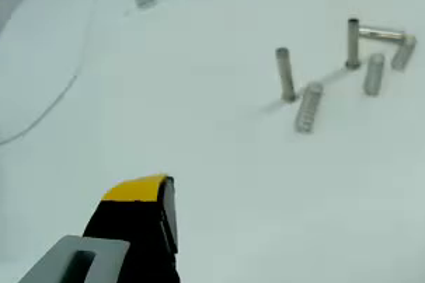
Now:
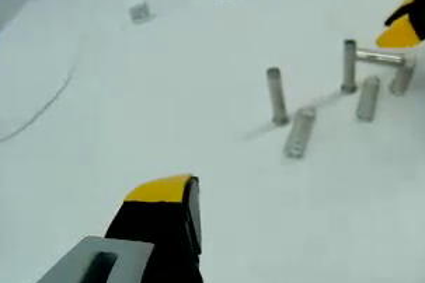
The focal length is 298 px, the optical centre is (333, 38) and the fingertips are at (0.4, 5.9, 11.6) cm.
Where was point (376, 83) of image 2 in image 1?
[381, 59]
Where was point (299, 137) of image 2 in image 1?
[308, 112]
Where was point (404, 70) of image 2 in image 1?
[405, 46]
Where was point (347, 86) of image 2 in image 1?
[351, 62]
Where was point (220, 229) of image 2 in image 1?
[235, 206]
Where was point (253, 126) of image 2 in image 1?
[263, 103]
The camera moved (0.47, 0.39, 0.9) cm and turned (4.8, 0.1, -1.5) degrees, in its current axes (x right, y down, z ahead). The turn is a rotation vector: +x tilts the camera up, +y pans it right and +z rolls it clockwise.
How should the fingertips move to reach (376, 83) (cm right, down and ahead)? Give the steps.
In image 1: (381, 59)
Lens distortion: small
With the camera's turn undone = (381, 59) rotated by (-4.8, -0.1, 1.5) degrees = (380, 86)
Disparity in x = 380 - 376 = 4 px, too small to triangulate
Depth by eye ~ 30.2 cm
Right of the camera ~ 4.5 cm
Down from the camera ~ 4.7 cm
Offset = (right, down, depth) - fingertips = (4.5, 4.7, 30.2) - (0.4, 5.9, 11.6) = (4.1, -1.2, 18.6) cm
Between the fingers? no
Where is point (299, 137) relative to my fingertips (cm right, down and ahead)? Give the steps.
In image 1: (308, 112)
Lens distortion: small
With the camera's turn undone = (308, 112) rotated by (-4.8, -0.1, 1.5) degrees = (305, 138)
Disparity in x = 305 - 299 = 6 px, too small to triangulate
Depth by eye ~ 25.0 cm
Right of the camera ~ -2.9 cm
Down from the camera ~ 8.7 cm
Offset = (right, down, depth) - fingertips = (-2.9, 8.7, 25.0) - (0.4, 5.9, 11.6) = (-3.3, 2.8, 13.4) cm
Between the fingers? no
